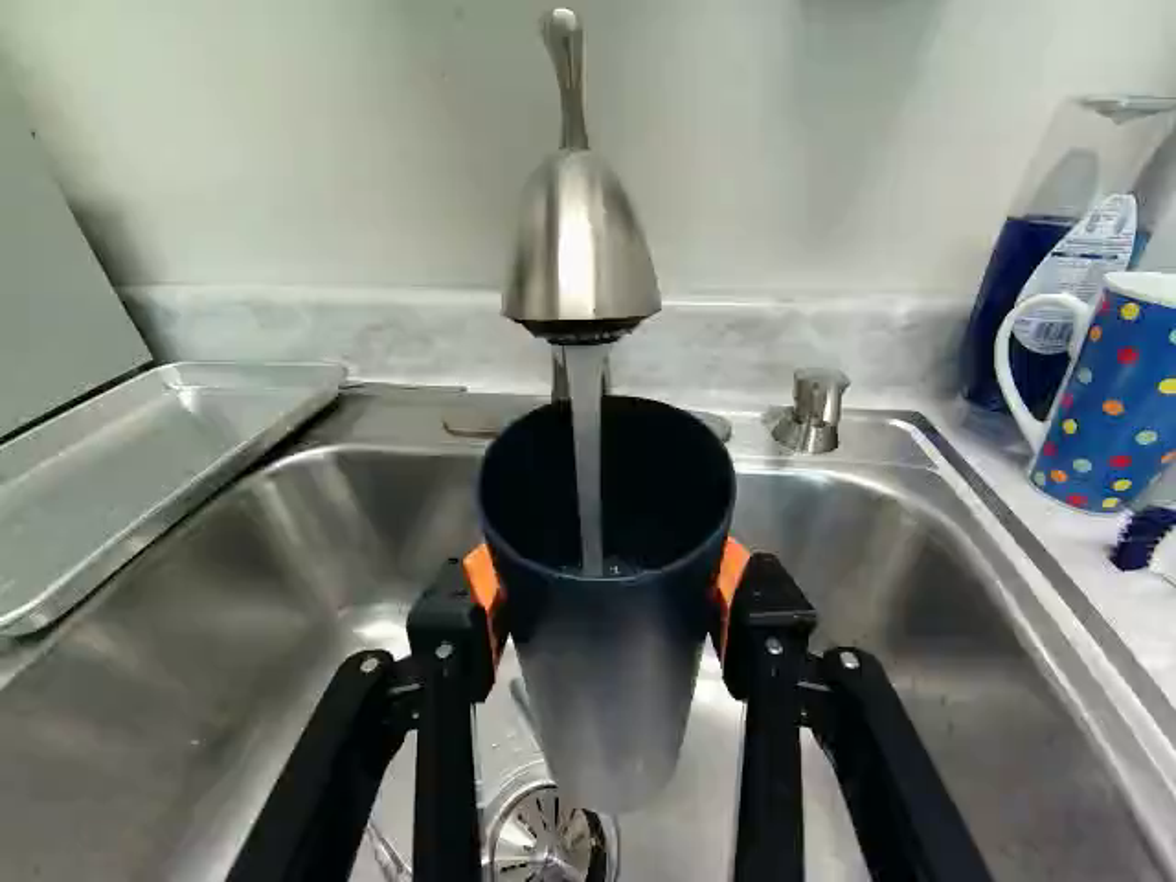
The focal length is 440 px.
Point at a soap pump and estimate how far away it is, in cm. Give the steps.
Location: (809, 410)
Edge pixels: (802, 453), (818, 368)
Size in the image = sqrt((818 - 802)^2 + (453 - 368)^2) = 86 px
Real size ≈ 6.9 cm
Depth = focal length * real size / size in the image = 440 * 6.9 / 86 = 35.3 cm
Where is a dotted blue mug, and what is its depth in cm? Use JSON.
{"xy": [1107, 394], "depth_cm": 26.3}
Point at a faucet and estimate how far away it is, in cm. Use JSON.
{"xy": [583, 248], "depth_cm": 13.2}
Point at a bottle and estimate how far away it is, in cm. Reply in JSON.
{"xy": [1029, 276], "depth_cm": 30.5}
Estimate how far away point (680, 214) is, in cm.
39.3
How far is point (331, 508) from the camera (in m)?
0.402
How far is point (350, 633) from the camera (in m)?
0.436
